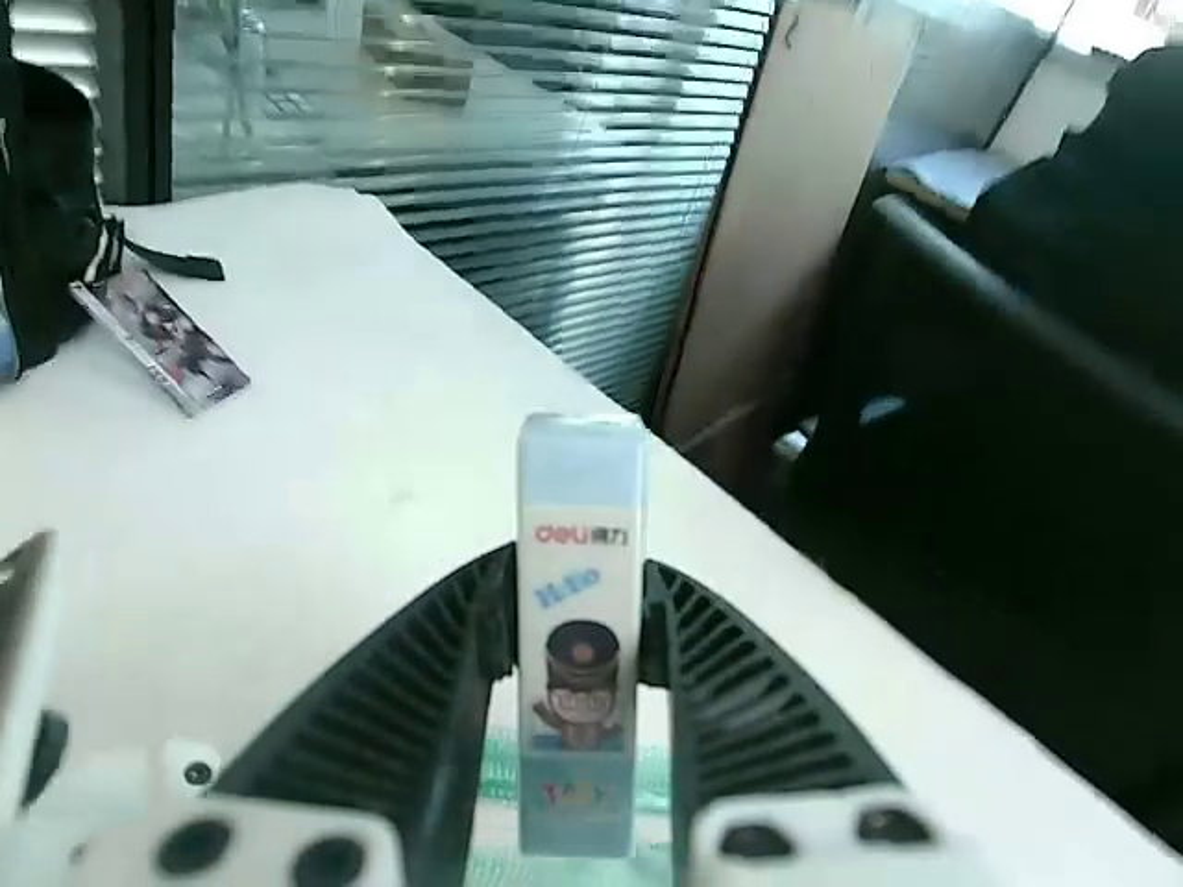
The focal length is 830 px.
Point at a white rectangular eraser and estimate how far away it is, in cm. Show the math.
Pixel: (583, 499)
Opposite edges: (518, 634), (636, 636)
Span in the image = sqrt((636 - 518)^2 + (636 - 634)^2) = 118 px
Physical span ≈ 1.8 cm
Distance from the camera = focal length * physical span / span in the image = 830 * 1.8 / 118 = 12.7 cm
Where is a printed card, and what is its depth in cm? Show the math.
Pixel: (163, 342)
Opposite edges: (107, 277), (220, 402)
Span in the image = sqrt((220 - 107)^2 + (402 - 277)^2) = 169 px
Physical span ≈ 10.3 cm
Distance from the camera = focal length * physical span / span in the image = 830 * 10.3 / 169 = 50.6 cm
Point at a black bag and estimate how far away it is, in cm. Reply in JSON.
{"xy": [45, 206], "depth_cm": 44.2}
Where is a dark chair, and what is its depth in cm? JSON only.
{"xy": [1036, 461], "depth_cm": 65.6}
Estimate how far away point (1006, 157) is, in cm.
228.1
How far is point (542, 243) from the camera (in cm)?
111.2
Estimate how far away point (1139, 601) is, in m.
0.660
